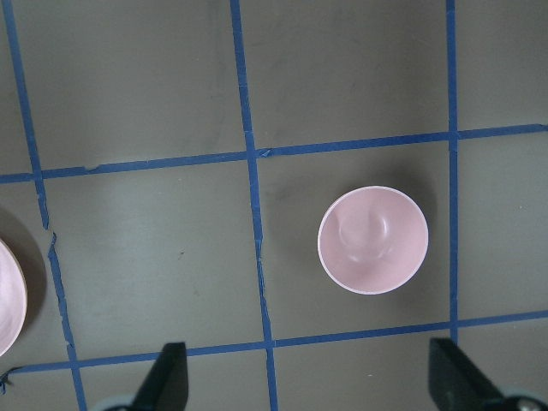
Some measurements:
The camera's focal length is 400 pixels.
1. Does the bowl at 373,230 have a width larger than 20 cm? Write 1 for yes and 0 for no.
0
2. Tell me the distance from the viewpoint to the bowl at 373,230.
~0.473 m
